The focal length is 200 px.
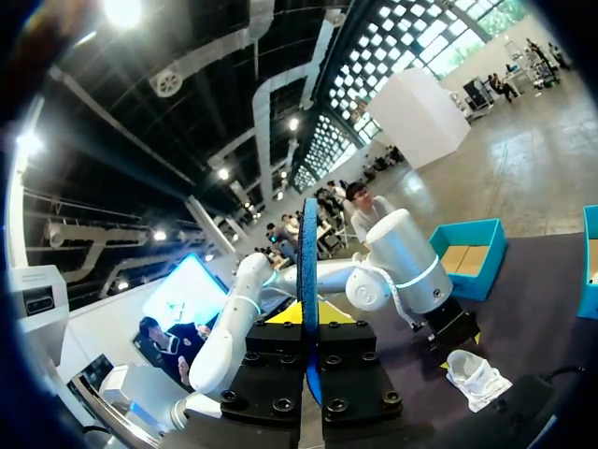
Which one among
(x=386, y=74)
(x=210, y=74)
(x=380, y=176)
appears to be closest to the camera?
(x=210, y=74)

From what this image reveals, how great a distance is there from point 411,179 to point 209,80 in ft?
19.67

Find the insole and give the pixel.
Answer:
(309, 271)

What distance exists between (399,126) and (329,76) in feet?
10.38

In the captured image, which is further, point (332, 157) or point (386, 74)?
point (332, 157)

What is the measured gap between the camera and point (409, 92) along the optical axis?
12.394ft

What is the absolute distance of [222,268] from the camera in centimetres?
564.8

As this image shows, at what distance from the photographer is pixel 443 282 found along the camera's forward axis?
27.6cm

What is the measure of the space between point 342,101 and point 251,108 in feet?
11.52

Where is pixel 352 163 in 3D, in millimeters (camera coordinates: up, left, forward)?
(2521, -1537, 7056)

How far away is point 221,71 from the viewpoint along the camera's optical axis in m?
3.10

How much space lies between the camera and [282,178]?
748.3 centimetres

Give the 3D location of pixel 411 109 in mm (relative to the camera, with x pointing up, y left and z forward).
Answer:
(3281, -2722, 4155)

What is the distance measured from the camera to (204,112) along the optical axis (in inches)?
149.07

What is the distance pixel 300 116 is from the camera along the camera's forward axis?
6.57 m

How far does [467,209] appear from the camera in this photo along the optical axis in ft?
6.99

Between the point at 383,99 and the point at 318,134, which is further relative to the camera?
the point at 318,134

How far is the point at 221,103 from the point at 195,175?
2.48 m
